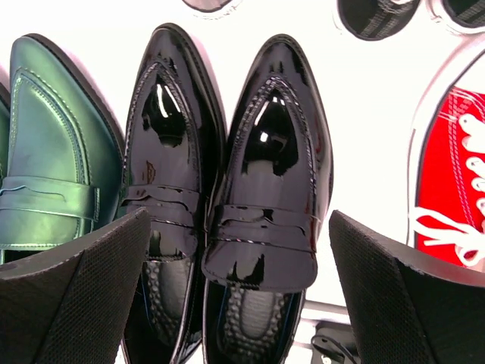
### Should the gripper move right or left so that it ends up closer to the black loafer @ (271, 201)?
right

### the spot where the red sneaker @ (447, 152) is: what camera-relative move (left/right, up/down, forward/back) gets the black loafer @ (271, 201) there? Give it in cm. No need to be exact. Positive means right and up and forward.
(13, 4, 0)

